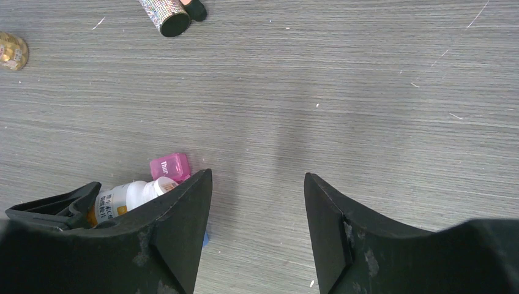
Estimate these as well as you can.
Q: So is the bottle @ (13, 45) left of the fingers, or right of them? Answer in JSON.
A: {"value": "left"}
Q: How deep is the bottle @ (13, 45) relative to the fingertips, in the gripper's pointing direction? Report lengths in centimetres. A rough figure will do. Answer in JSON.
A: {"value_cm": 26}
